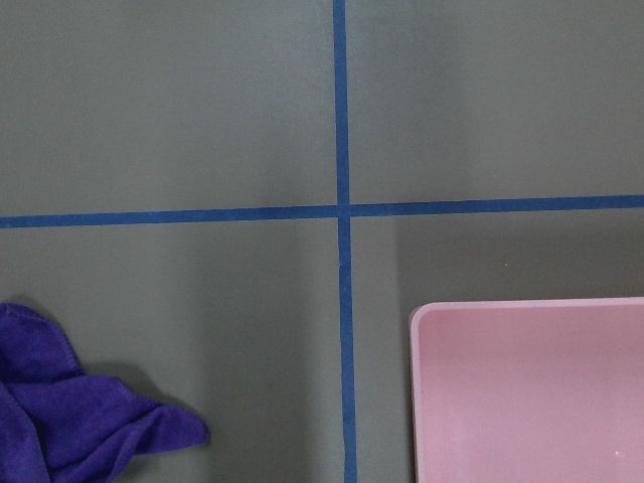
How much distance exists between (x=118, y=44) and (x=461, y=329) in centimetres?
37.5

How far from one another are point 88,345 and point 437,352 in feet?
0.944

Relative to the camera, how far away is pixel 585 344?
0.356 m

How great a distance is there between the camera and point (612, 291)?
0.360 m

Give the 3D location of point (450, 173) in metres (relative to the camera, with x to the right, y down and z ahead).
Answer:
(0.102, -0.054, 0.375)

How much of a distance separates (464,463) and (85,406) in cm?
30.1

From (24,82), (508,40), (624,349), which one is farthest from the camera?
(24,82)

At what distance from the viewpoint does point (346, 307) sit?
0.374 metres

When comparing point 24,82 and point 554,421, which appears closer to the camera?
point 554,421

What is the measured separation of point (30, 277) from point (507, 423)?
0.408m

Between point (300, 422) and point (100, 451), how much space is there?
0.157 metres

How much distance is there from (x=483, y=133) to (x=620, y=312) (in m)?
0.174

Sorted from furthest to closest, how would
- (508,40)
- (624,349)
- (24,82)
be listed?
(24,82) → (508,40) → (624,349)

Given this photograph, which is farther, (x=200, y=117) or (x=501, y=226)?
(x=200, y=117)

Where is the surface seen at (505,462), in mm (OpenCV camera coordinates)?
(139, 170, 355)

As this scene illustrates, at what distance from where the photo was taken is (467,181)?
1.225 ft

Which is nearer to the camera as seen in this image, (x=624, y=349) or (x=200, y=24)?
(x=624, y=349)

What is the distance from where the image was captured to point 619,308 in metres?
0.356

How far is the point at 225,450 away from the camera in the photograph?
14.76 inches

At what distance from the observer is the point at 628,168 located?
0.364m

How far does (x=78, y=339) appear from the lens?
391 mm

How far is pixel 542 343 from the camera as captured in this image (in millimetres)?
358

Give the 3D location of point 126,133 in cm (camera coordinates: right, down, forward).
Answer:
(-16.8, -9.1, 39.8)
